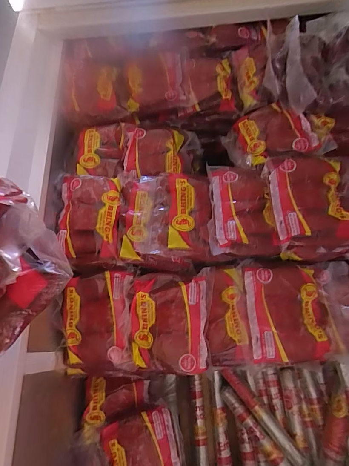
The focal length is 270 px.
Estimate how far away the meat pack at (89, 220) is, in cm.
38.8
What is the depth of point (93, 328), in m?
0.352
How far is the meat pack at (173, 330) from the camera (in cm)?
35.6
